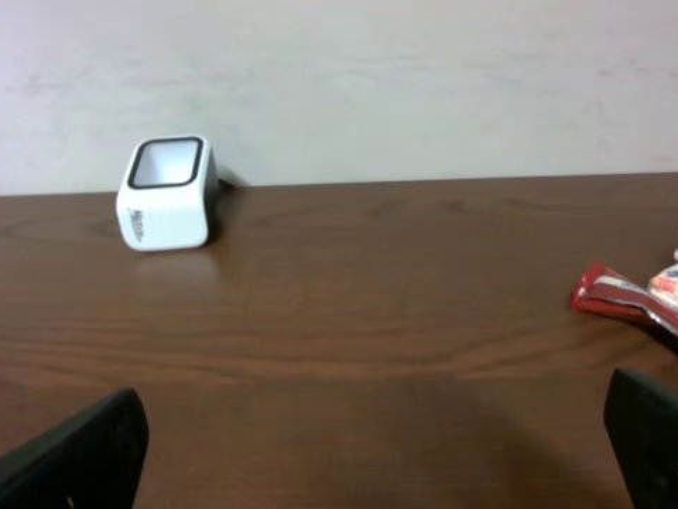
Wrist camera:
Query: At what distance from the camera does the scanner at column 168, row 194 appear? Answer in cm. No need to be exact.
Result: Approximately 47 cm.
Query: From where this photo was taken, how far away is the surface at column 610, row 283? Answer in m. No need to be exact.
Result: Looks like 0.35 m.
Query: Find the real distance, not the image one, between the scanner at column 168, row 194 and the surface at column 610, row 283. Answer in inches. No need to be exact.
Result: ~16 in
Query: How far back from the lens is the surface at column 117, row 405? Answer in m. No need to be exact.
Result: Looks like 0.09 m.
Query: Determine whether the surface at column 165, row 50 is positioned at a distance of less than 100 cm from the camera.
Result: Yes.
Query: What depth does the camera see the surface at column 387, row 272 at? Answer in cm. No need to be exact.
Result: About 43 cm.
